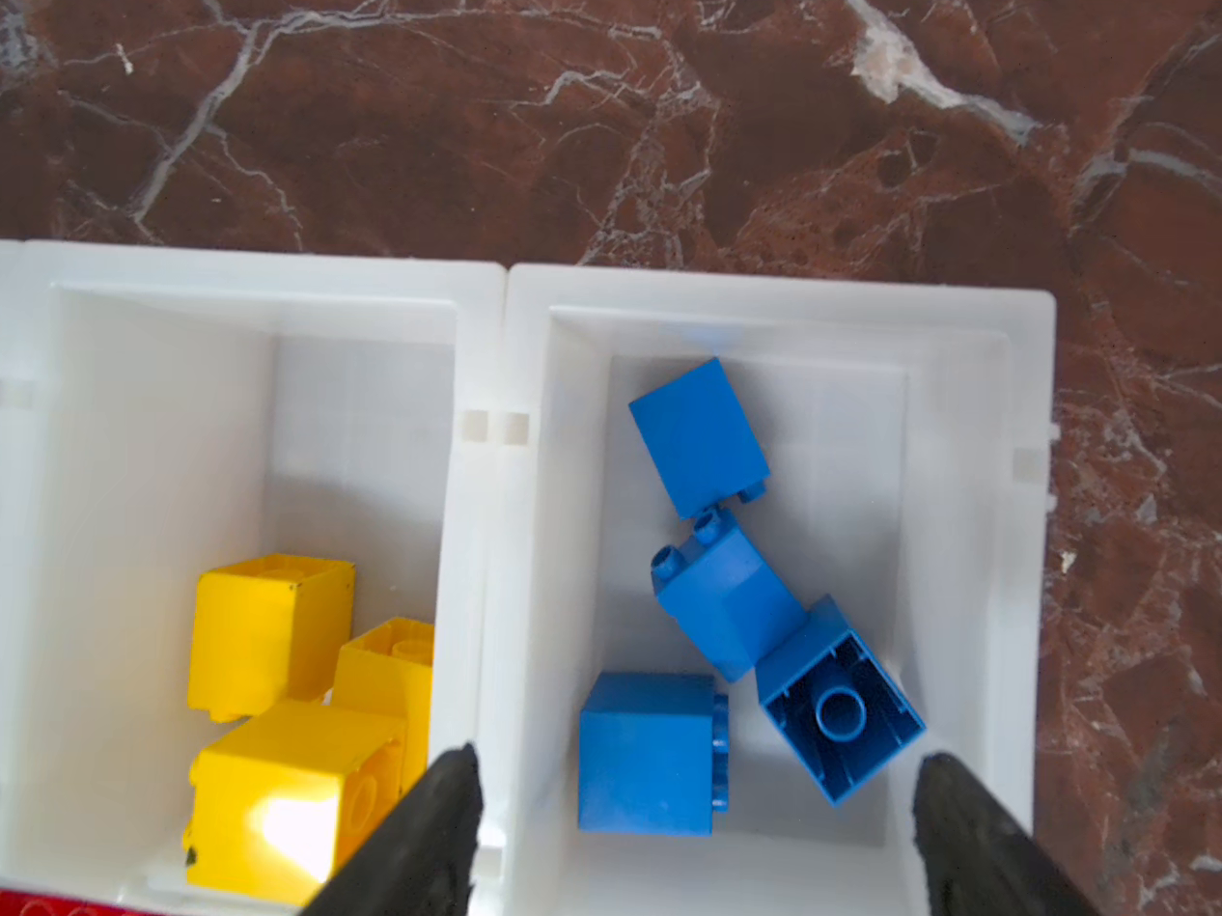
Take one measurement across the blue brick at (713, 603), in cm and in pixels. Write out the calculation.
Physical span ≈ 3.1 cm
Edges: (682, 629), (764, 561)
Span in pixels = √((764 − 682)² + (629 − 561)²) = 107 px
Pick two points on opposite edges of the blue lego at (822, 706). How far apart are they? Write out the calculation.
Physical span ≈ 3.2 cm
Edges: (784, 735), (879, 665)
Span in pixels = √((879 − 784)² + (735 − 665)²) = 118 px
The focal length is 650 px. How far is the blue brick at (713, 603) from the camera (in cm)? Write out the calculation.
Distance = focal length × physical span ÷ span in pixels = 650 × 3.1 ÷ 107 = 18.8 cm
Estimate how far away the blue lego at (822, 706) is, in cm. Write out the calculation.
Distance = focal length × physical span ÷ span in pixels = 650 × 3.2 ÷ 118 = 17.6 cm
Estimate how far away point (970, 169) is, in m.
0.219
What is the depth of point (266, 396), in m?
0.228
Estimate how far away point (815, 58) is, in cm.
22.4
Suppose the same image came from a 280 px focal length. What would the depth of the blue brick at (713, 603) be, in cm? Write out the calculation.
Distance = focal length × physical span ÷ span in pixels = 280 × 3.1 ÷ 107 = 8.1 cm
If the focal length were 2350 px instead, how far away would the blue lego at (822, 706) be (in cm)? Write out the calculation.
Distance = focal length × physical span ÷ span in pixels = 2350 × 3.2 ÷ 118 = 63.7 cm
